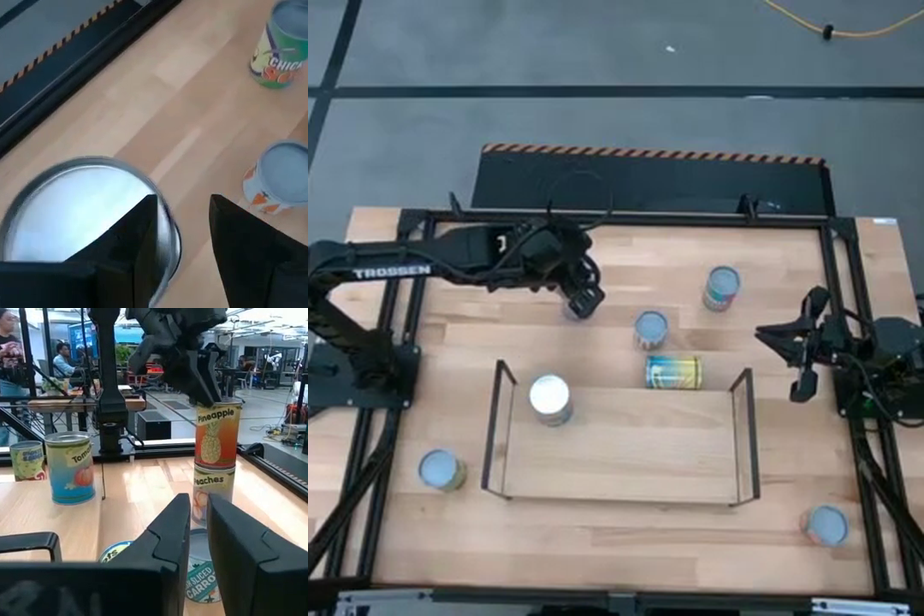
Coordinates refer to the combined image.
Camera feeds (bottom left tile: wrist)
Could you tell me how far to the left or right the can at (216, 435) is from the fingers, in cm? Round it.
Right by 5 centimeters
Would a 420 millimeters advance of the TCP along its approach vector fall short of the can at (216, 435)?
No
